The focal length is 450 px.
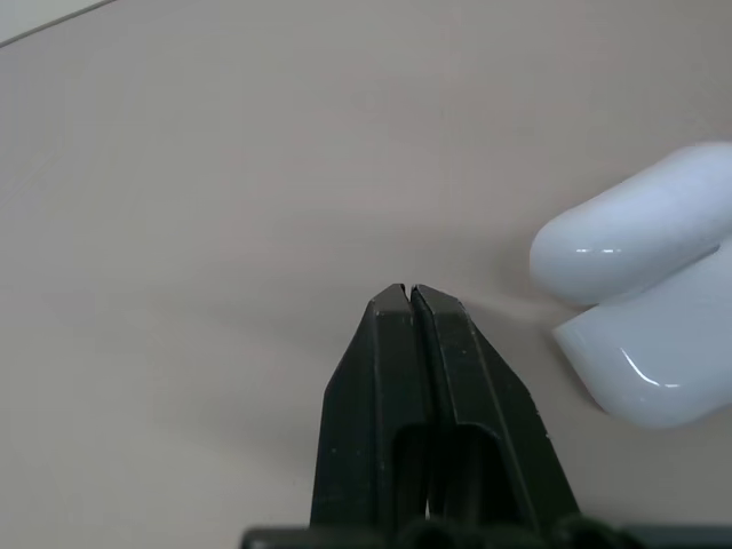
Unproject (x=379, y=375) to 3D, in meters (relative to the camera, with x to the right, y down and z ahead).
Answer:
(0.002, 0.014, 0.065)

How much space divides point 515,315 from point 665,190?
0.038 metres

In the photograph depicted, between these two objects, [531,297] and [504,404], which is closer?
[504,404]

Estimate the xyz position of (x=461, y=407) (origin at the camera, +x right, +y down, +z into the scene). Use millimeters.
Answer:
(13, 18, 60)

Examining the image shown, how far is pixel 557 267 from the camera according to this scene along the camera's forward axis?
0.082m

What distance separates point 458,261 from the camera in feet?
0.349

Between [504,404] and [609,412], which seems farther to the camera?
[609,412]

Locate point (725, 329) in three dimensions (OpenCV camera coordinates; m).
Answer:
(0.067, 0.010, 0.083)

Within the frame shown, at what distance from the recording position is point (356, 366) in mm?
69

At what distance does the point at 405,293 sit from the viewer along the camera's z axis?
97 millimetres

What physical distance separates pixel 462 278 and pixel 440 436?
0.167 feet

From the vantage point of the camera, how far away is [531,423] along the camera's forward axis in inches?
2.38

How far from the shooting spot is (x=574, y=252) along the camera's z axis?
0.266 ft

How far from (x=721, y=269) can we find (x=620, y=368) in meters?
0.028

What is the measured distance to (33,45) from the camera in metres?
0.176

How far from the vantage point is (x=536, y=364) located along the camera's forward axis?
10.0cm

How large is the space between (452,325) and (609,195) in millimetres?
41

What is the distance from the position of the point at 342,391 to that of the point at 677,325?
66 mm

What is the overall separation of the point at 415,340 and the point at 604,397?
43 mm

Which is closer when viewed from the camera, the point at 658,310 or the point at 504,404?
the point at 504,404

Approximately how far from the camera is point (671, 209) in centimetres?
8.0
